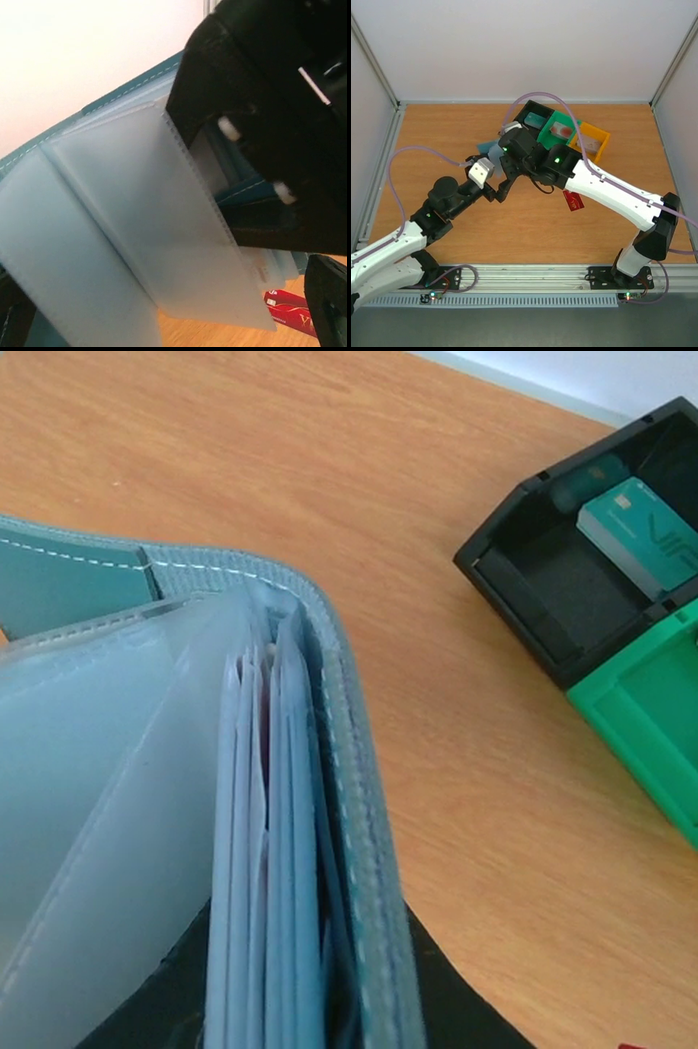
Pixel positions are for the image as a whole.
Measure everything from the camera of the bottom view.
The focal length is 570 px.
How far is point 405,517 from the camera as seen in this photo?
0.46 m

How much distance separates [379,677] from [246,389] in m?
0.30

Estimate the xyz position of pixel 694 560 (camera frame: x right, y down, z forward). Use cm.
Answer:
(24.8, -10.0, 42.9)

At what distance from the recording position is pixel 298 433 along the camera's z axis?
1.579ft

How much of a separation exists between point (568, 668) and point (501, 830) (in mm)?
111

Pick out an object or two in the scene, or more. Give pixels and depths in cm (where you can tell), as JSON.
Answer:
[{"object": "green bin", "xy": [671, 744]}, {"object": "black bin", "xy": [538, 600], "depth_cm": 38.4}, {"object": "light blue card holder", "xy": [329, 788]}, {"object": "pale teal credit card", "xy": [645, 533], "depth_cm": 43.6}]

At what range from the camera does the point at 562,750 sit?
393 mm

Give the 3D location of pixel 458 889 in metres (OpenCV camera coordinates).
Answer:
(0.067, 0.116, 0.357)

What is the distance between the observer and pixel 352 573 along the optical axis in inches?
17.08

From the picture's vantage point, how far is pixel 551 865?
1.199ft

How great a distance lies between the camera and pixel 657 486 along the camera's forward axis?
446 mm

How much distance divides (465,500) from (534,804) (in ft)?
0.80

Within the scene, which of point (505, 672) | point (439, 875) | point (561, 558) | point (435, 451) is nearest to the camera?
point (439, 875)

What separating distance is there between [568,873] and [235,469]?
0.39 m

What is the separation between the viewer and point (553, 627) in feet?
1.24

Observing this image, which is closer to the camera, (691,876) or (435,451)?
(691,876)

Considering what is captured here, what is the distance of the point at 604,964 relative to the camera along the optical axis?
1.137 ft

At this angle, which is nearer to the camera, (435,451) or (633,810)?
(633,810)
